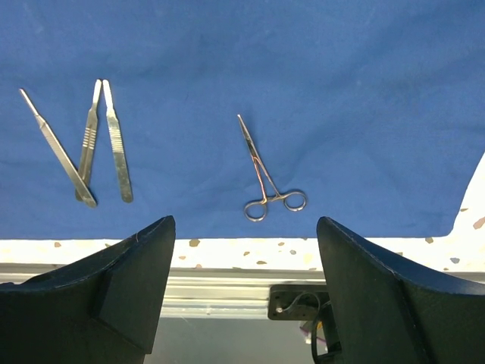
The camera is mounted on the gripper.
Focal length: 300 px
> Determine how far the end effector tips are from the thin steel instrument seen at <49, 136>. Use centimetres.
21.9 cm.
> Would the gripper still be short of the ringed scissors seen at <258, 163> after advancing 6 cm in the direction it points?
Yes.
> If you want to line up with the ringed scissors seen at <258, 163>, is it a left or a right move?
Right.
